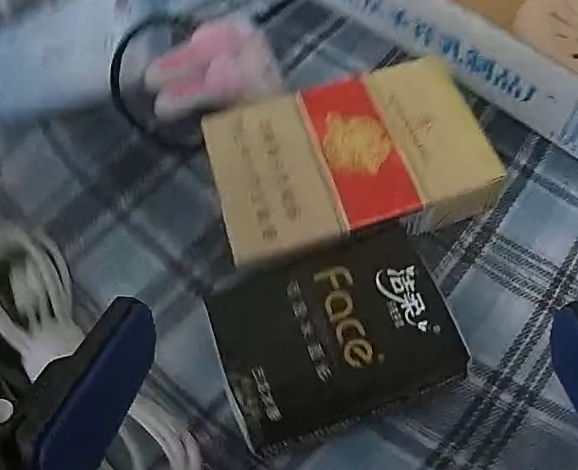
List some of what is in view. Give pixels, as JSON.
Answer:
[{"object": "coiled white cable", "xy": [45, 297]}, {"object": "pink plush hair tie", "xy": [215, 72]}]

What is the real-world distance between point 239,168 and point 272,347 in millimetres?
58

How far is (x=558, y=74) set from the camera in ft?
0.494

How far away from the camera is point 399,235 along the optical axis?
0.152 meters

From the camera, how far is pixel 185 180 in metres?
0.192

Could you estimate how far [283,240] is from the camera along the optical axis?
0.152 meters

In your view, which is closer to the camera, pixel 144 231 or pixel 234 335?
pixel 234 335

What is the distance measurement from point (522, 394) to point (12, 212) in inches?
7.78

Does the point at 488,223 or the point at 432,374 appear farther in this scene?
the point at 488,223

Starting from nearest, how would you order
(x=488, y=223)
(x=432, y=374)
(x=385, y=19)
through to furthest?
(x=432, y=374) < (x=488, y=223) < (x=385, y=19)

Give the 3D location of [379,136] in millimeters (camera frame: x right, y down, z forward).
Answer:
(29, -32, 164)

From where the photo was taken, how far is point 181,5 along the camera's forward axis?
0.756 ft

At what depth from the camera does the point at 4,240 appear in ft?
0.573

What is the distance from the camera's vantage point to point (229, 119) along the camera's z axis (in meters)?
0.173

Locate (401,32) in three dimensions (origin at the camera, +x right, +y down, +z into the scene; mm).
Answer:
(45, -82, 197)

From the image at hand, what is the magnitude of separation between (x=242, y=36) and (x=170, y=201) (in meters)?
0.068

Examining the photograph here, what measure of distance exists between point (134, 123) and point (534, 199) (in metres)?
0.159

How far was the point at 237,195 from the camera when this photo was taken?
16.1 centimetres
